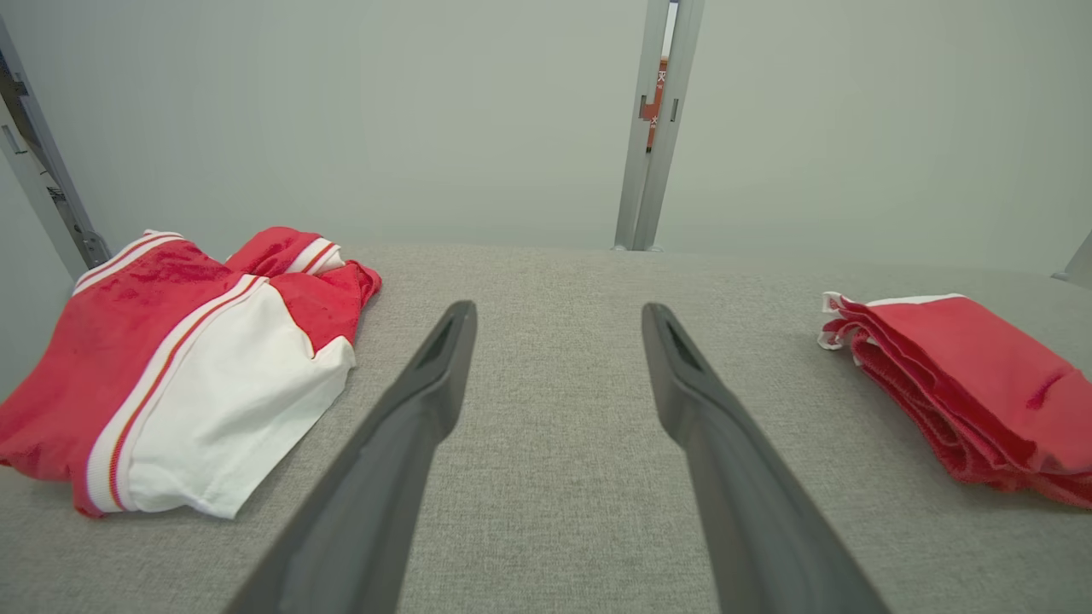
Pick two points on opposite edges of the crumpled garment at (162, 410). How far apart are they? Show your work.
True span ≈ 21.9 cm
Edges: (96, 517), (277, 228)
Span in pixels = √((277 − 96)² + (517 − 228)²) = 341 px
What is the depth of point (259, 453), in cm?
20.2
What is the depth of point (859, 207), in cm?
76.9
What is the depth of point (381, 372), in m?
0.274
